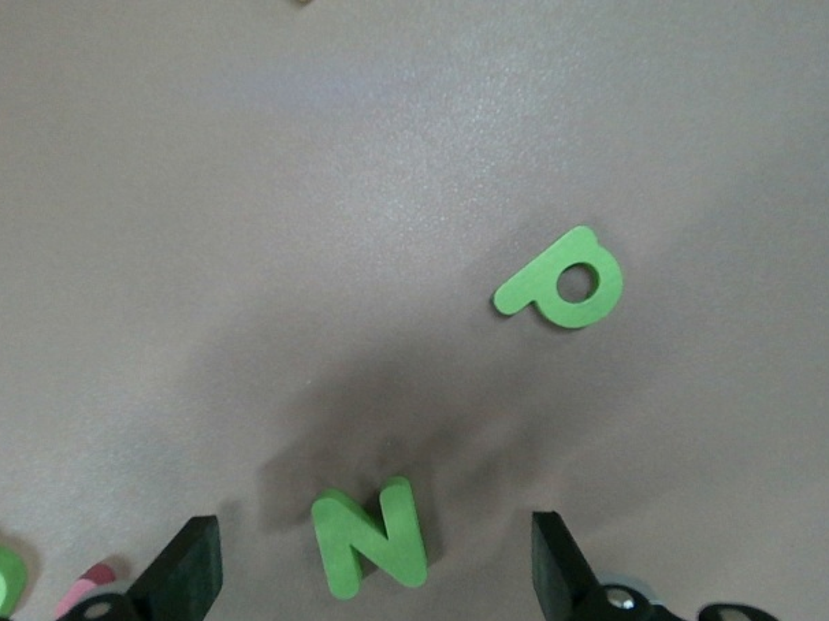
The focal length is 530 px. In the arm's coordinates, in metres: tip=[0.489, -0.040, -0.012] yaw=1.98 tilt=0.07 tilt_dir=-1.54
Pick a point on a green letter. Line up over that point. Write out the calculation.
Green letter: pixel (349, 534)
Going straight down, the gripper lands at: (376, 523)
Gap right in the image ≈ -0.006 m
Gap up in the image ≈ 0.001 m
Image right, in the arm's axes = (cos(yaw), sin(yaw)) = (cos(1.98), sin(1.98)) = (-0.398, 0.917)
Image up, in the arm's axes = (-sin(yaw), cos(yaw)) = (-0.917, -0.398)
Move = gap right · image right + gap up · image up = -0.006 · (-0.398, 0.917) + 0.001 · (-0.917, -0.398) = (0.001, -0.006) m
Target = tip + move = (0.489, -0.040) + (0.001, -0.006) = (0.490, -0.046) m
Distance to move = √(0.001² + (-0.006)²) = 0.006 m
Lined up to begin with (within 0.02 m)? 0.006 < 0.02, so yes
